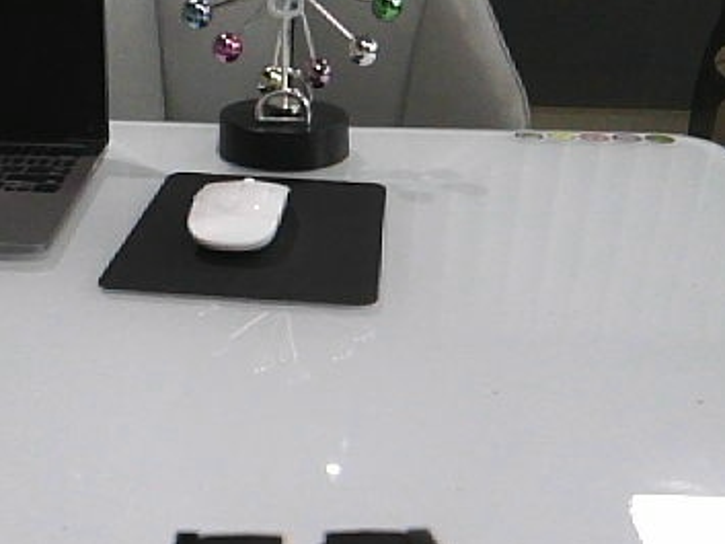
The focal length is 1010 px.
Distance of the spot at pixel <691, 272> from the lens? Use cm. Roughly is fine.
65

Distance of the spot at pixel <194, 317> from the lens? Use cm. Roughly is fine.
55

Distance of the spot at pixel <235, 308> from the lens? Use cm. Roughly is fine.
57

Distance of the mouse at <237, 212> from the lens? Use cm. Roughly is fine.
64

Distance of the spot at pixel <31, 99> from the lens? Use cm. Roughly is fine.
79

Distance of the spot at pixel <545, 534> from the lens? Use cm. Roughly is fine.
40

